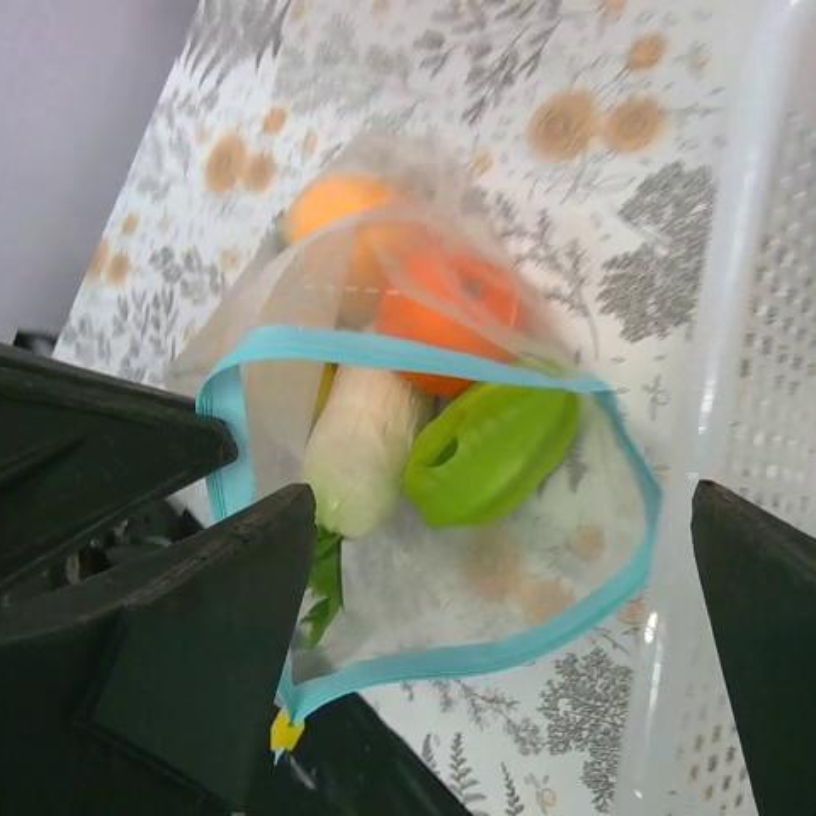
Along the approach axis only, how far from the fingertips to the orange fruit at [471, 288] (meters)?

It's 0.168 meters.

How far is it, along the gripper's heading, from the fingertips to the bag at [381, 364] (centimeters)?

The bag at [381, 364] is 4.3 centimeters ahead.

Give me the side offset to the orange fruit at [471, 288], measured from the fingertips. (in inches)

Roughly 0.7 inches left.

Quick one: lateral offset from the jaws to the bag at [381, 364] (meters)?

It comes to 0.033 meters left.

